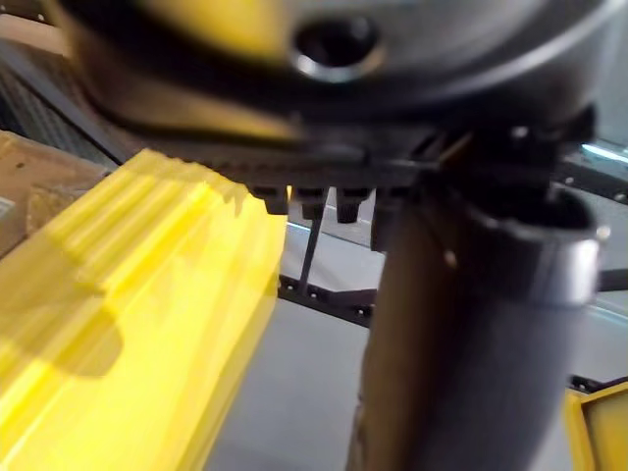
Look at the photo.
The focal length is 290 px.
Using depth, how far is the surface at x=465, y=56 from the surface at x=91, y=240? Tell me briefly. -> Roughly 6.2 inches.
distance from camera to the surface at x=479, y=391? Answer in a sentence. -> The surface at x=479, y=391 sits about 1.8 inches away.
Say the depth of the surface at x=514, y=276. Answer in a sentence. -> It's roughly 1.6 inches from the lens.
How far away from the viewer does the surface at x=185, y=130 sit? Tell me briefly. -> Looks like 2.0 inches.
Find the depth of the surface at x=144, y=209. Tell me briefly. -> Somewhere near 5.8 inches.
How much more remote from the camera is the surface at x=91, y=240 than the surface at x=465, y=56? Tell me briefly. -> Looks like 3.6 inches.
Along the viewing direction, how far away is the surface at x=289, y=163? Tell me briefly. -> Close to 2.3 inches.
